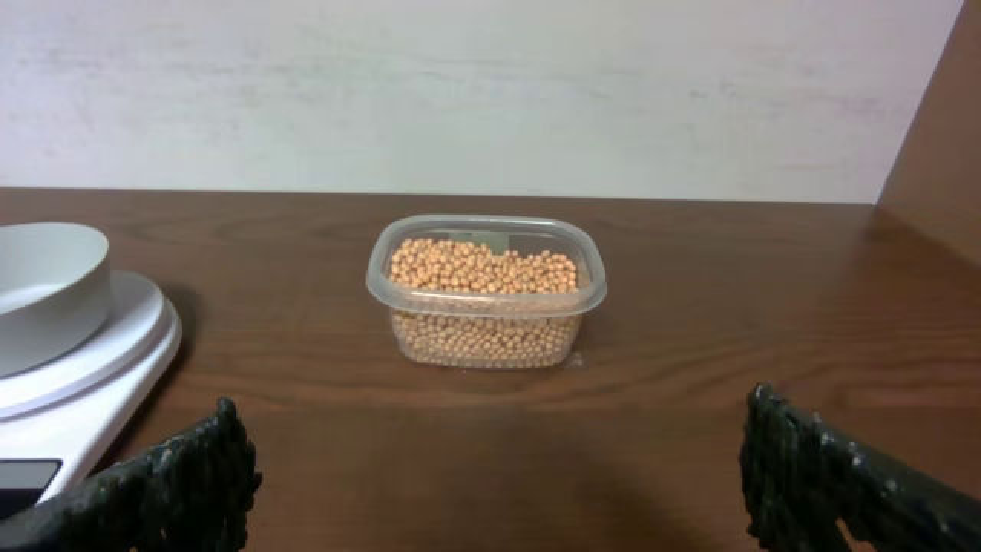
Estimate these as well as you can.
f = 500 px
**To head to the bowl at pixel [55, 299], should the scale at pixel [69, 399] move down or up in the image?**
up

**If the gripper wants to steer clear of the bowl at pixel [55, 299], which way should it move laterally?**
right

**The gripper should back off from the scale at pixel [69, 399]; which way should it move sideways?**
right

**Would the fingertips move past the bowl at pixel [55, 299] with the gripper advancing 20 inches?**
yep

